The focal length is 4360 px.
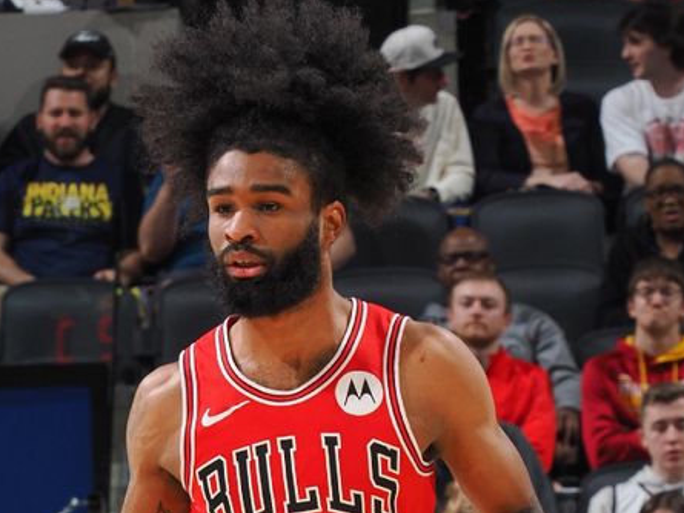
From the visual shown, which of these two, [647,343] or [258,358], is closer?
[258,358]

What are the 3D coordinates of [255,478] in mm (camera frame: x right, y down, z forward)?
(-169, 437, 8570)

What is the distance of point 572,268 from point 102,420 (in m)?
3.31

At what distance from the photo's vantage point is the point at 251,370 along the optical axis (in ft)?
29.0

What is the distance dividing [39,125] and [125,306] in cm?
241

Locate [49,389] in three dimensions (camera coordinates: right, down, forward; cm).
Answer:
(-115, 52, 1709)

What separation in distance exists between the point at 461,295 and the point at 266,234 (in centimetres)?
857

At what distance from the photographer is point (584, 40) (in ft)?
76.7

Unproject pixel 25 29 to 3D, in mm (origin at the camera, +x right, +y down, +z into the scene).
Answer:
(-1669, -1195, 22988)

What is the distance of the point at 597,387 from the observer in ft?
57.5

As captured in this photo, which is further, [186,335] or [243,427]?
[186,335]

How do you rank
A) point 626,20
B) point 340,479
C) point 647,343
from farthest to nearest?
point 626,20, point 647,343, point 340,479

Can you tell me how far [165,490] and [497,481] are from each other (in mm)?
739

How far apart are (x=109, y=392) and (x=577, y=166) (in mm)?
4447

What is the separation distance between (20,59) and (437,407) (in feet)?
47.5

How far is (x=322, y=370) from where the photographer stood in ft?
28.6

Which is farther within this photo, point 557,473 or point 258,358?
point 557,473

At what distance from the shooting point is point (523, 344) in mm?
18102

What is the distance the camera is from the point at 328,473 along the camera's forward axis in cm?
852

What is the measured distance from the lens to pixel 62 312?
60.4 feet

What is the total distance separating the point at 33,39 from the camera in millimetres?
22988

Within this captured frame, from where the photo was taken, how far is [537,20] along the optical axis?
21.1 metres

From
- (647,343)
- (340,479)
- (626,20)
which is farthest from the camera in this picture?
(626,20)
